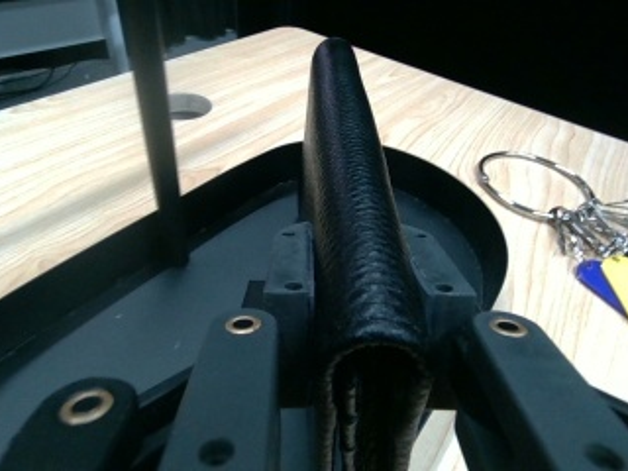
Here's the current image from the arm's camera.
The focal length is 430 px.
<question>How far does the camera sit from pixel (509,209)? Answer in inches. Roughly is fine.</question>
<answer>12</answer>
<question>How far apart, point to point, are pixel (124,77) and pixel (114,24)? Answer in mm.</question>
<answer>1342</answer>
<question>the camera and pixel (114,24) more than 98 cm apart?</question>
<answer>Yep</answer>
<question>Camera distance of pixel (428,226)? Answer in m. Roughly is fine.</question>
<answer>0.27</answer>
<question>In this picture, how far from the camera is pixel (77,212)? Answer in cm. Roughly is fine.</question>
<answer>25</answer>
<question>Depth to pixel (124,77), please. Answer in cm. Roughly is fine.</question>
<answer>39</answer>
